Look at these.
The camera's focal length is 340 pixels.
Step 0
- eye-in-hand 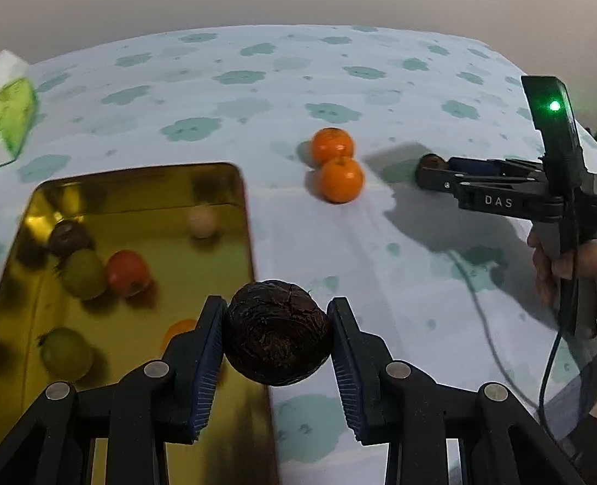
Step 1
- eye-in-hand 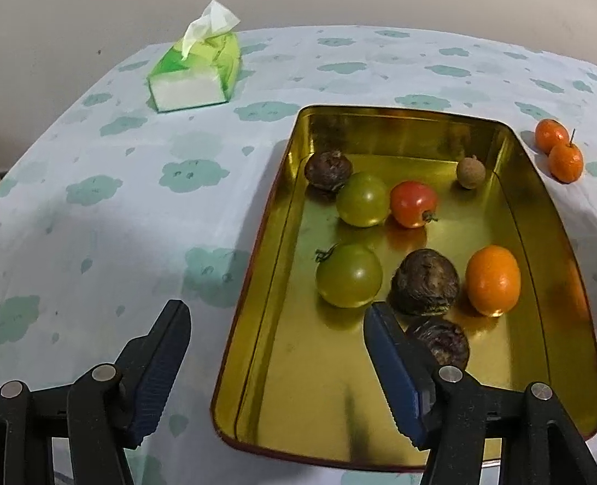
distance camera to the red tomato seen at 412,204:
8 inches.
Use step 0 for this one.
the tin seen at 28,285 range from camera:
8 inches.
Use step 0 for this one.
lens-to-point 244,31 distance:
20 inches.
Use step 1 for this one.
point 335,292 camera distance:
7 inches.
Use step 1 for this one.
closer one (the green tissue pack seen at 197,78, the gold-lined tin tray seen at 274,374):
The gold-lined tin tray.
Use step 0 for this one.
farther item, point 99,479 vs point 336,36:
Point 336,36.
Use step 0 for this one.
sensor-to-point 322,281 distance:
10 inches.
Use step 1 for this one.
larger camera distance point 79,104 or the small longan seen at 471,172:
Point 79,104.
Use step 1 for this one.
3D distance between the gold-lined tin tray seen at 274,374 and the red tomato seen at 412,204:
5 inches.
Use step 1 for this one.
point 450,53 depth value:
18 inches.
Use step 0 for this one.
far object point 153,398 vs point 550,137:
Point 550,137.
